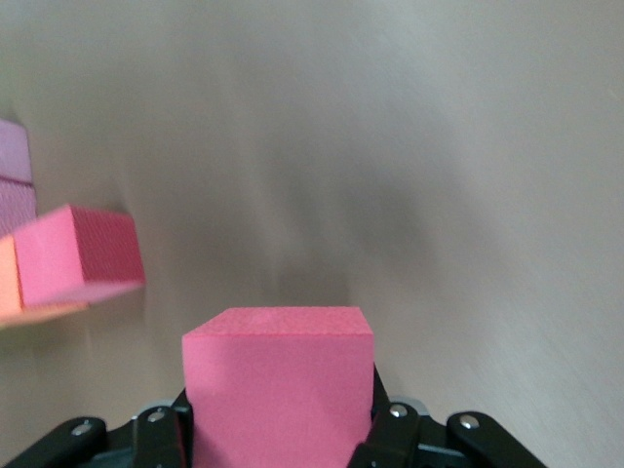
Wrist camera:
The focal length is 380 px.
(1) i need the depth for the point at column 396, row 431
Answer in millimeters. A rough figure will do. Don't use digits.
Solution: one hundred two millimetres
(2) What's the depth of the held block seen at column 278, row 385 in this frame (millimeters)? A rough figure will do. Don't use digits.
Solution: one hundred fifteen millimetres
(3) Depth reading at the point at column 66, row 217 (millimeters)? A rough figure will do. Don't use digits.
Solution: two hundred sixty-four millimetres
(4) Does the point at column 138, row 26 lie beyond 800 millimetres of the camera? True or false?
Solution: false
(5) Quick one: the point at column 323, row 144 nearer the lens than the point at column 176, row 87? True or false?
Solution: true
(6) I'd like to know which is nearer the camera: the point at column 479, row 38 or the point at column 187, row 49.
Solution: the point at column 479, row 38
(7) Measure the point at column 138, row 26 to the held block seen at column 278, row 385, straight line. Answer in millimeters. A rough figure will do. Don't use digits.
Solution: three hundred sixty-four millimetres
